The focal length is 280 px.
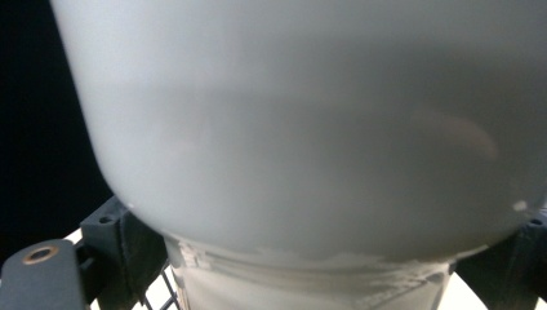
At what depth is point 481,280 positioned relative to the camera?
0.074 m

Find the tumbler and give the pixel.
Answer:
(290, 160)

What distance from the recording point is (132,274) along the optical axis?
0.074 meters

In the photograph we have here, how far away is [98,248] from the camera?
7.0 cm

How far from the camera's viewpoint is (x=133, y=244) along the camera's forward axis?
0.074m

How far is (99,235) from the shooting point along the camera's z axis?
69 mm

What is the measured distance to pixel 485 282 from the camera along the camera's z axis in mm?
73

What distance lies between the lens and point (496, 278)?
70 millimetres

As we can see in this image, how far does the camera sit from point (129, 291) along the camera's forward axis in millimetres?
74
